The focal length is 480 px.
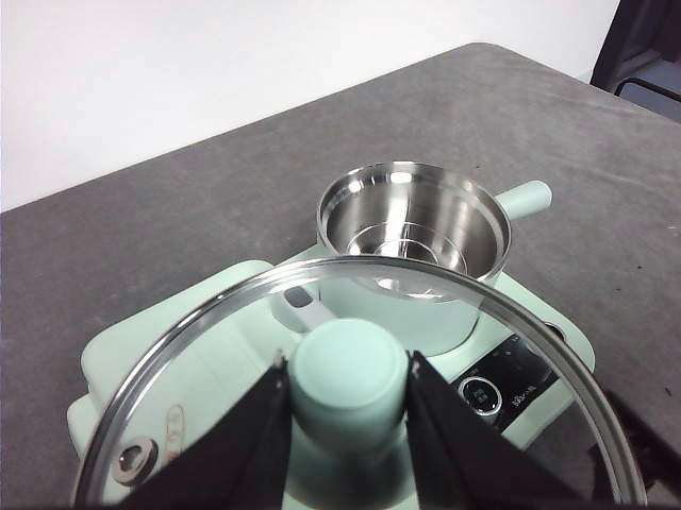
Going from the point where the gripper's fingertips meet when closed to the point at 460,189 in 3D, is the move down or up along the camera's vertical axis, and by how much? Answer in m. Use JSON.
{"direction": "up", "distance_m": 0.089}

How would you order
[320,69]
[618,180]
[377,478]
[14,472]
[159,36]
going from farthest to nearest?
1. [320,69]
2. [618,180]
3. [159,36]
4. [14,472]
5. [377,478]

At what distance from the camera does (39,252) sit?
0.534 metres

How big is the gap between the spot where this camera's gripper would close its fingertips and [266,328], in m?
0.259

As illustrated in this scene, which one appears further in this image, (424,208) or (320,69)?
(320,69)

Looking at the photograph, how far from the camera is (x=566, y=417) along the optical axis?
1.397ft

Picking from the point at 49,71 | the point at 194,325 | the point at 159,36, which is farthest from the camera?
the point at 159,36

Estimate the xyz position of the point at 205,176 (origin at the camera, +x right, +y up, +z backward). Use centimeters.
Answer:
(-18.9, 10.4, -64.1)

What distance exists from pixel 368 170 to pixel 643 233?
0.394 m

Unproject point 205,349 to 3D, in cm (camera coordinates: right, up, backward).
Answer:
(-10.6, -7.0, -35.9)

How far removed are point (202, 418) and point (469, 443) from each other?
0.279 meters

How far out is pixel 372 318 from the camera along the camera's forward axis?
36.6cm

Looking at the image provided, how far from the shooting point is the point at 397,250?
0.450 m

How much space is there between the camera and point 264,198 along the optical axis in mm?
617

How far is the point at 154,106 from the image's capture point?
631 mm

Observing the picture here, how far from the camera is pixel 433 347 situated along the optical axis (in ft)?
1.262

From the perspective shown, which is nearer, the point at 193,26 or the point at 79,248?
the point at 79,248

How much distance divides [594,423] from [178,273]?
1.496 ft

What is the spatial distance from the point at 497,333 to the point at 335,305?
144 mm

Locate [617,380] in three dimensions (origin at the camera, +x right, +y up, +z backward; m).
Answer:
(0.253, -0.118, -0.458)

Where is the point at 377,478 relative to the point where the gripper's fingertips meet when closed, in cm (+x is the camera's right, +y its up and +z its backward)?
(0.6, -2.3, 0.9)

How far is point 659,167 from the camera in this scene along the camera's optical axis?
0.710 metres

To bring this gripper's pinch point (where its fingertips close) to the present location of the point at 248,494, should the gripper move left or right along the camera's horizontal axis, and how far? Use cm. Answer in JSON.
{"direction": "left", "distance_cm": 1.8}

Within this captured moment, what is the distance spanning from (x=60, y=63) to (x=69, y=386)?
13.88 inches

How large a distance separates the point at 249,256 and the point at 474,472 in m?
0.491

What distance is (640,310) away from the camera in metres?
0.519

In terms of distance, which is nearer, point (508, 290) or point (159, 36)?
point (508, 290)
